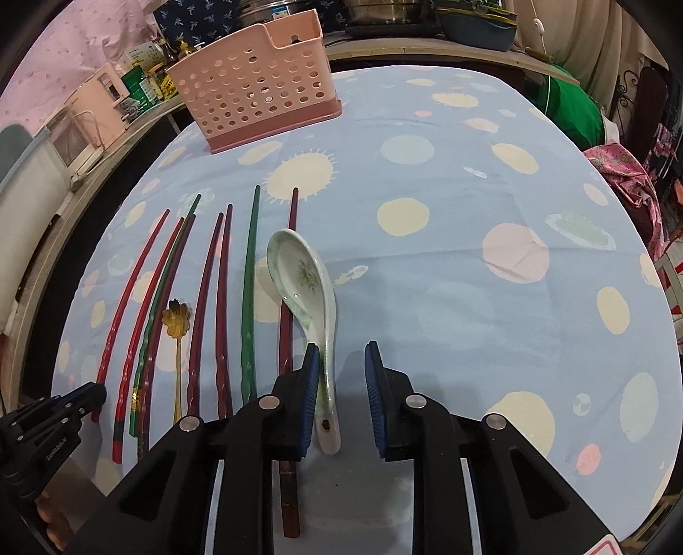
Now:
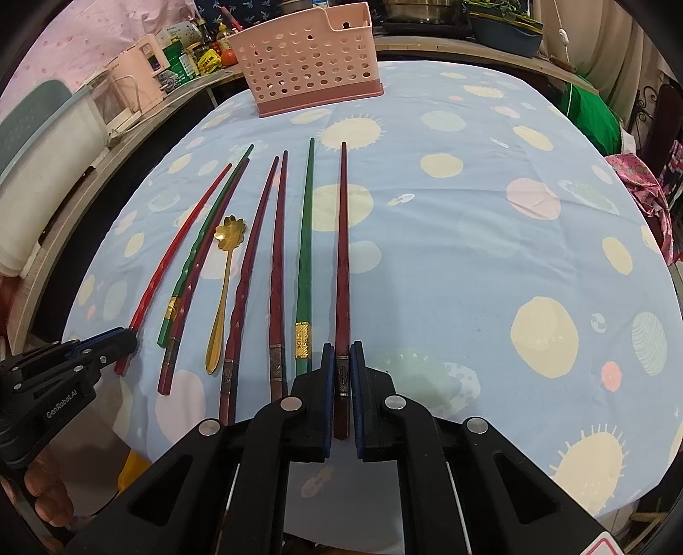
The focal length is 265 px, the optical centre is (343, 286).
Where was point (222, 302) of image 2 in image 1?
[178, 399]
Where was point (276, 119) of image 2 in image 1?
[226, 157]
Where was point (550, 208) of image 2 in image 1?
[536, 263]
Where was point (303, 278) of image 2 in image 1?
[247, 385]
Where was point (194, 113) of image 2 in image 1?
[156, 143]
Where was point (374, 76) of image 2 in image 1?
[329, 95]
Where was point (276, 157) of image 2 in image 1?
[220, 214]
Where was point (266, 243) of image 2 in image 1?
[210, 335]
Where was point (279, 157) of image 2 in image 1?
[223, 214]
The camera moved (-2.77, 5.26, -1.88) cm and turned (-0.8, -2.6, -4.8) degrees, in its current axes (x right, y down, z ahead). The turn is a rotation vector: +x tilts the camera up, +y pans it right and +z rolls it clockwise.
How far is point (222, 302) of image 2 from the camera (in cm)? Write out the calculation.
Match in image 1: (178, 399)
Lens distortion: too large to triangulate
Depth by eye ≈ 16.1 cm
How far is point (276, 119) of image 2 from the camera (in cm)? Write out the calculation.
Match in image 1: (226, 157)
Lens distortion: too large to triangulate
Depth by eye ≈ 29.7 cm
